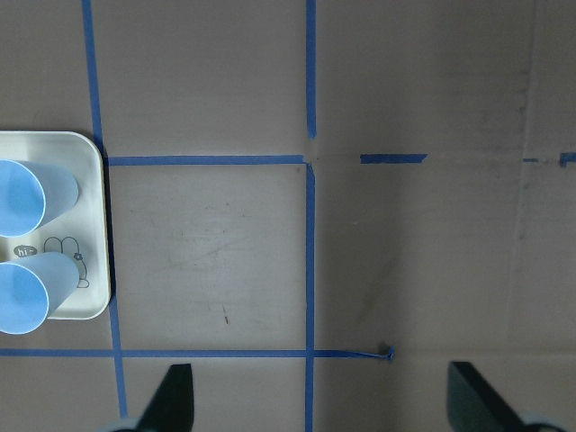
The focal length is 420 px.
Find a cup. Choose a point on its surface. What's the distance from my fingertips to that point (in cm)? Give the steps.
Where the fingertips would meet: pixel (322, 367), depth ≈ 16.0 cm
Cup: pixel (37, 283), depth ≈ 43.4 cm
Forward = object depth - fingertip depth = 43.4 - 16.0 = 27.4 cm
Right of the fingertips ≈ -27.7 cm
Down from the fingertips ≈ 1.2 cm
Total distance = √(forward² + right² + down²) = √(27.4² + (-27.7)² + 1.2²) = 39.0 cm
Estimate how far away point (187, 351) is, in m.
0.52
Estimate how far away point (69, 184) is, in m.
0.46
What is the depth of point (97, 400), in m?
0.54
